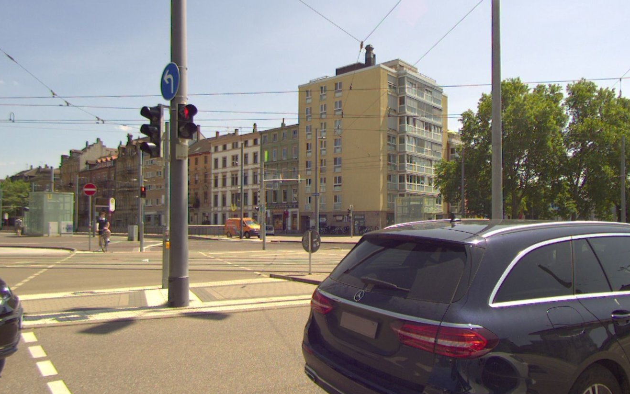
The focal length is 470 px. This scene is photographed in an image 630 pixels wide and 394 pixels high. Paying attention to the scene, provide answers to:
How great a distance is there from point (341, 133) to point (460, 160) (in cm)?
1736

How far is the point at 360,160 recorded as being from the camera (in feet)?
220

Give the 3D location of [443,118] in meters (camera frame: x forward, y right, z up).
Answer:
(80.55, 21.65, 12.66)

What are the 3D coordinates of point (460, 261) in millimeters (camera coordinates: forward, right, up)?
(2497, 772, -327)

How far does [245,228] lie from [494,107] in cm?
3870

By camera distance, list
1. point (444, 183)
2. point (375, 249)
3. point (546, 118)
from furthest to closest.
point (444, 183) → point (546, 118) → point (375, 249)

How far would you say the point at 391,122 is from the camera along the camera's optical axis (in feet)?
225

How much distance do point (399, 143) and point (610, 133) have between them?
26.2 meters

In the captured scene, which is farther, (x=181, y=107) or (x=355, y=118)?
(x=355, y=118)

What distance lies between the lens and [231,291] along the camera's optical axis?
900 centimetres

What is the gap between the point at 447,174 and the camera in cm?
6369

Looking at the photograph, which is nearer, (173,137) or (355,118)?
(173,137)

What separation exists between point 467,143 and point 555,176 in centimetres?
1174

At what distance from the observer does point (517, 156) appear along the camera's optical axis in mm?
62162

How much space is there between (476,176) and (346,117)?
19822 mm

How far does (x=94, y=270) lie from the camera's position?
13.0 m

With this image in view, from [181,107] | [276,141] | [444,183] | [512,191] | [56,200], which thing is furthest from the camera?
[276,141]

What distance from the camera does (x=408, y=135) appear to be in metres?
69.3

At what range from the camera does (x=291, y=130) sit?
77269mm

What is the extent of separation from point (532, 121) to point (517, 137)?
2.44m

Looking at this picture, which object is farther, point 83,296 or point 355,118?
point 355,118

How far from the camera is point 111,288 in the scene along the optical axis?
9.75 m

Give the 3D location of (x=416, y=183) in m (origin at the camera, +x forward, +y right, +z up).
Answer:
(70.82, 15.24, 1.93)
